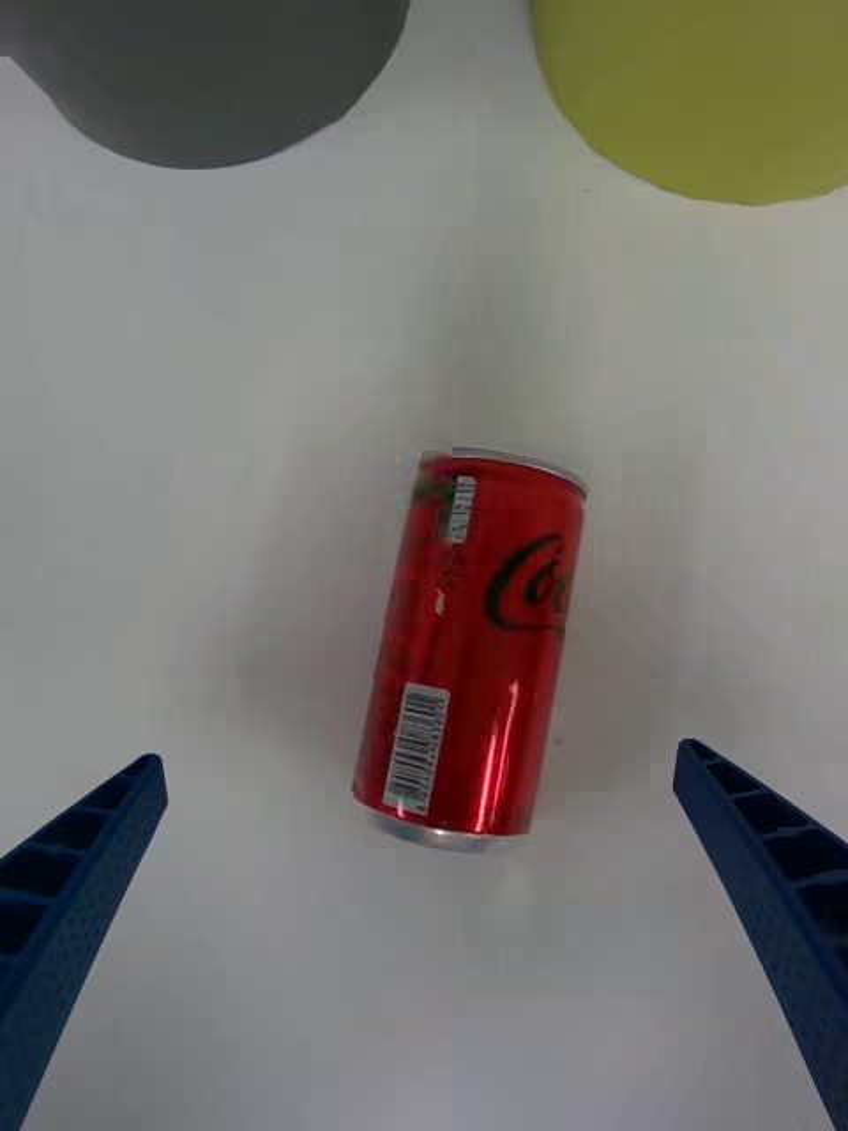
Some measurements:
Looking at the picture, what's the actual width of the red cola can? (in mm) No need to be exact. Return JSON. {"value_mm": 51}
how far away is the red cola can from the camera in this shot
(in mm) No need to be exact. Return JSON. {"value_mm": 180}
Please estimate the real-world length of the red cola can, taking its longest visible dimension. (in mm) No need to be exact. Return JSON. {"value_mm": 105}
